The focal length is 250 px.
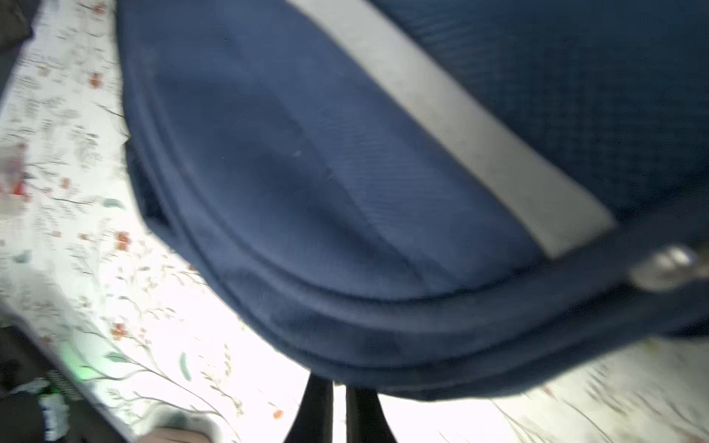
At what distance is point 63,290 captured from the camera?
248 mm

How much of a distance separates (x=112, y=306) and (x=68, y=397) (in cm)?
8.7

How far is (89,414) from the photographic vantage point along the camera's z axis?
0.741 feet

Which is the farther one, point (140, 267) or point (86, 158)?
point (86, 158)

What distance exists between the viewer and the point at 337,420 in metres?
0.179

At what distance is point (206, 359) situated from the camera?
0.676ft

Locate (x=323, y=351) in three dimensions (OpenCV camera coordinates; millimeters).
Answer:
(-7, 43, 84)

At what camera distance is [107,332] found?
9.11 inches

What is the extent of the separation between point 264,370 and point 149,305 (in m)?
0.122

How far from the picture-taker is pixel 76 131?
10.23 inches

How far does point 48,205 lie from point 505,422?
17.51 inches

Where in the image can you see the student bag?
[345, 153]

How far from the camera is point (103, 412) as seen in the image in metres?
0.226

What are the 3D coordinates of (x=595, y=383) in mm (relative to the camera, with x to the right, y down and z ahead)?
(149, 93, 147)

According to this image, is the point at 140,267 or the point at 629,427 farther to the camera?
the point at 140,267

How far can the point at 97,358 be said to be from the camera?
0.232m

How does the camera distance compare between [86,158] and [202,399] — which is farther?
[86,158]

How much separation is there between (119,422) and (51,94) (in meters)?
0.327
